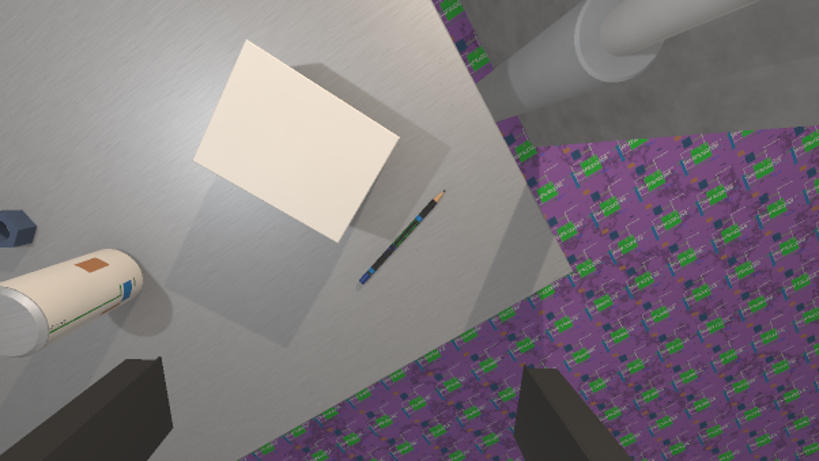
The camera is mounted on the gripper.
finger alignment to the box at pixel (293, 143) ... 0.065 metres left, 0.077 metres up.
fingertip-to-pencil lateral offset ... 0.029 metres right.
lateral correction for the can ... Left.
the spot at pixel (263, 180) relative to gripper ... 0.093 metres left, 0.047 metres up, 0.206 metres forward.
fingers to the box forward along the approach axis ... 0.207 metres.
